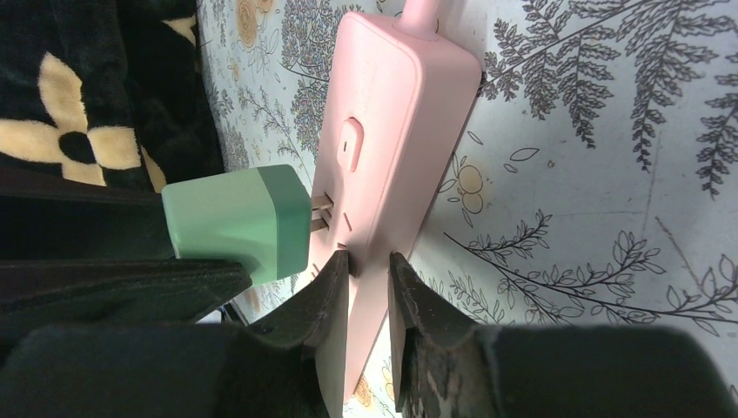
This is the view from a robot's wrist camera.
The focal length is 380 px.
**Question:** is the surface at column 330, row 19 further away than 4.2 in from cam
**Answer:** yes

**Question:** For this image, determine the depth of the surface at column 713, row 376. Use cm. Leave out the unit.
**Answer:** 3.1

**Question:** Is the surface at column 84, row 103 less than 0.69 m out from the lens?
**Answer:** yes

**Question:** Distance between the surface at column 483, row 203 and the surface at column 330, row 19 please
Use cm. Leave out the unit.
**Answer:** 11.2

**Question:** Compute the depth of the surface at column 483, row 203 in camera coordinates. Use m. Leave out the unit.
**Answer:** 0.123

